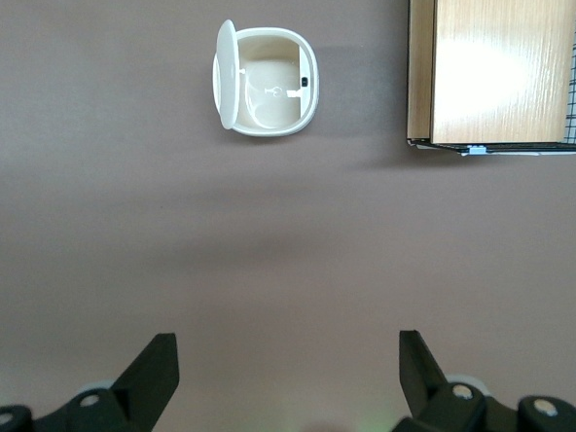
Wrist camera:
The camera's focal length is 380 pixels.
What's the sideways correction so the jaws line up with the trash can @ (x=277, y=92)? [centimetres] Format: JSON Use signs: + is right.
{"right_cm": -4.3}
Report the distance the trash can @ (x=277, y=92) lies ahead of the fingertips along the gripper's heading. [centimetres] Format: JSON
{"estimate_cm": 36.9}
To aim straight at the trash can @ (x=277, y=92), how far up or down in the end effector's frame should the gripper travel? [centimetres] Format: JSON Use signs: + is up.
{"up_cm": 15.0}
